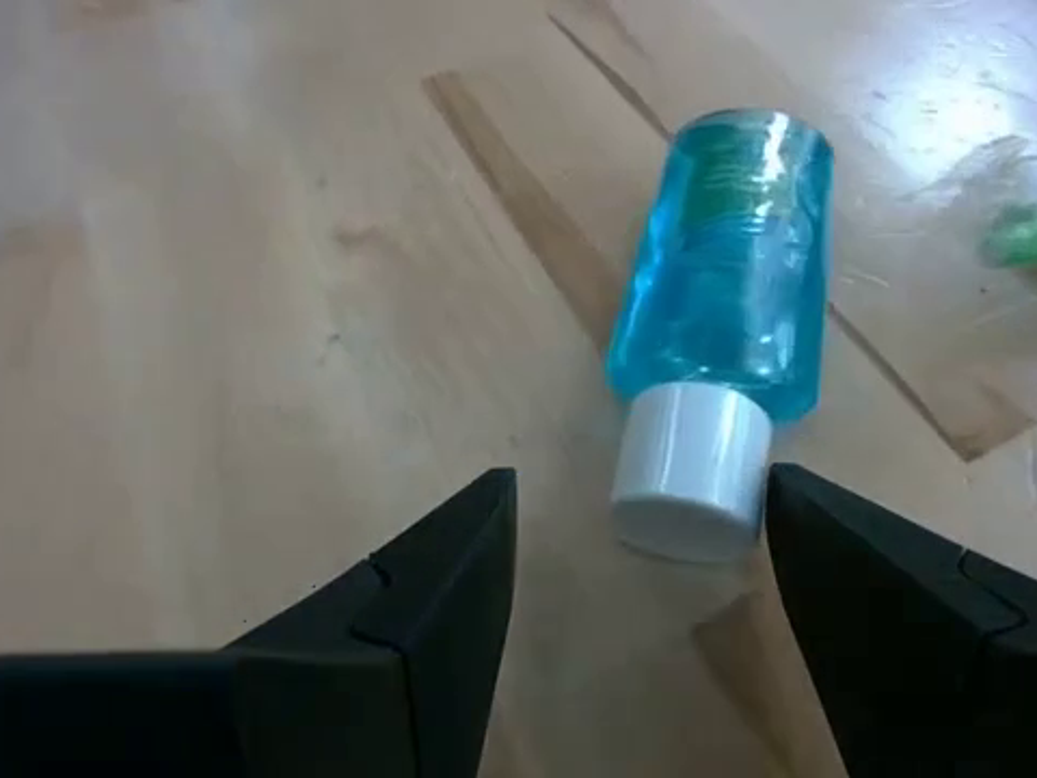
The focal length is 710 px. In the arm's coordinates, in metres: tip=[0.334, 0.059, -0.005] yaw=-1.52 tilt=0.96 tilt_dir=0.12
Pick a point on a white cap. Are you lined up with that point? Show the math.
White cap: pixel (692, 472)
Where the gripper would land if lowered straight down: (656, 506)
Gap right in the picture ~ 0.005 m
Gap up in the picture ~ -0.001 m
Picture right, in the arm's axes = (cos(yaw), sin(yaw)) = (cos(-1.52), sin(-1.52)) = (0.051, -0.999)
Picture up, in the arm's axes = (-sin(yaw), cos(yaw)) = (0.999, 0.051)
Move = gap right * picture right + gap up * picture up = 0.005 * (0.051, -0.999) + (-0.001) * (0.999, 0.051) = (-0.001, -0.005) m
Target = tip + move = (0.334, 0.059) + (-0.001, -0.005) = (0.333, 0.054) m
Length of the move = sqrt((-0.001)**2 + (-0.005)**2) = 0.005 m
Lined up (within 0.02 m)? 0.005 < 0.02, so yes
